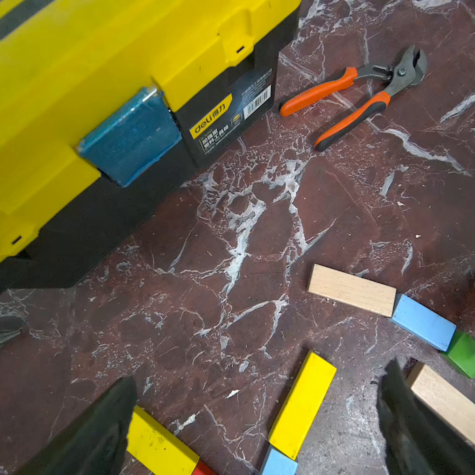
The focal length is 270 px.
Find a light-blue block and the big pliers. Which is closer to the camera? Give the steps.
Light-blue block: at (415, 317), depth ≈ 27.8 cm
Big pliers: at (404, 75), depth ≈ 33.8 cm
Compare the depths: 27.8 < 33.8
Answer: light-blue block
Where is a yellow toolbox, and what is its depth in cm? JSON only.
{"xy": [24, 164], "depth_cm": 16.1}
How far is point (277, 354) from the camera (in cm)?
29.0
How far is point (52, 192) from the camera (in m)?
0.18
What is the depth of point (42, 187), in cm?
16.8
